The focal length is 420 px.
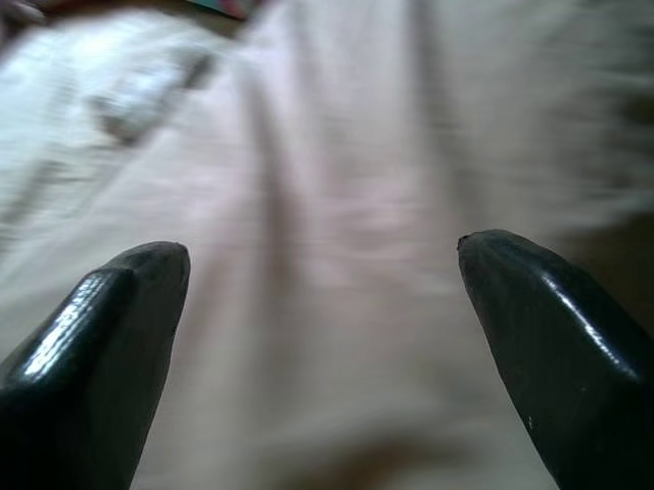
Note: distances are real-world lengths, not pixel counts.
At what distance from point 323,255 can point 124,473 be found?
0.342 feet

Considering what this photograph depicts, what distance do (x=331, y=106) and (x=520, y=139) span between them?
0.368ft

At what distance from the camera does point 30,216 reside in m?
0.469

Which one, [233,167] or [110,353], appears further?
[233,167]

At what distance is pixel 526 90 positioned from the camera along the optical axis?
0.190 metres

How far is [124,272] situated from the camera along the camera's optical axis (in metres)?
0.074

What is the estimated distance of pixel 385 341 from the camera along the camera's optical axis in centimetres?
12.5

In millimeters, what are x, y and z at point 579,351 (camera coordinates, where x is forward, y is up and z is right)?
(62, -17, 38)

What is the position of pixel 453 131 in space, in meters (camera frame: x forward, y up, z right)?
(0.184, 0.050, 0.056)

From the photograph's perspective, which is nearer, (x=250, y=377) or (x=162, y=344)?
(x=162, y=344)

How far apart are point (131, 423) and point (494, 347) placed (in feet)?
0.237

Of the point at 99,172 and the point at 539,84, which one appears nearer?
the point at 539,84

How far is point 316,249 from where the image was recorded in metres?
0.165

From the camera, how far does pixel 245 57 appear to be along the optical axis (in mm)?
347

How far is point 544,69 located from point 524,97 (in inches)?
0.95

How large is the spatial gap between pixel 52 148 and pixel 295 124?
1.540ft

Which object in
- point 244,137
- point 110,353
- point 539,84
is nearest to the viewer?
point 110,353

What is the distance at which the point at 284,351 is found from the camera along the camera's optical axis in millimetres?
133

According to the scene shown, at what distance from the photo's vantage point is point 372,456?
0.337ft

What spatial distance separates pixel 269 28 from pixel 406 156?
256mm

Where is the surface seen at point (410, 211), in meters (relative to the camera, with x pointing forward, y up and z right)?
(0.160, 0.012, 0.032)

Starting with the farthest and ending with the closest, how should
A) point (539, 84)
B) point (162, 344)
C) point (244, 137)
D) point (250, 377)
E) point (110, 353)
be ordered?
point (244, 137)
point (539, 84)
point (250, 377)
point (162, 344)
point (110, 353)

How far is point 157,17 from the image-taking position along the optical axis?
771 millimetres
